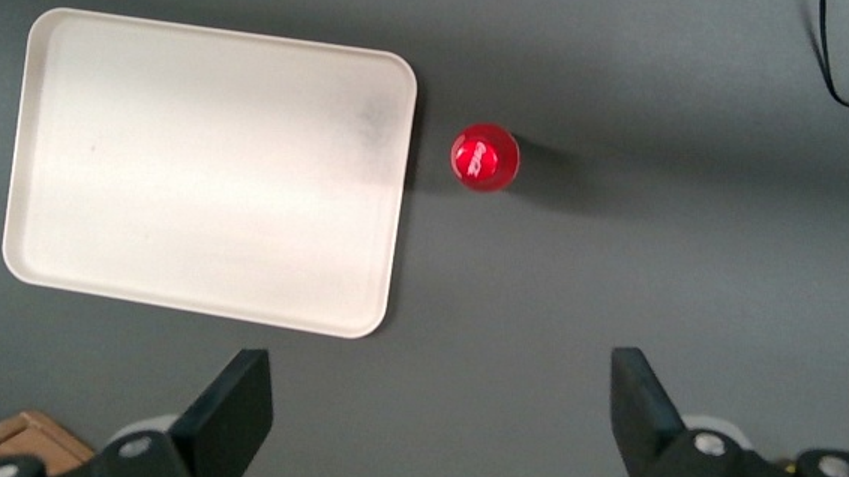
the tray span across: 10.6 in
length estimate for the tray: 15.2 in
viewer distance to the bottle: 14.0 in
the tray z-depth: 21.7 in
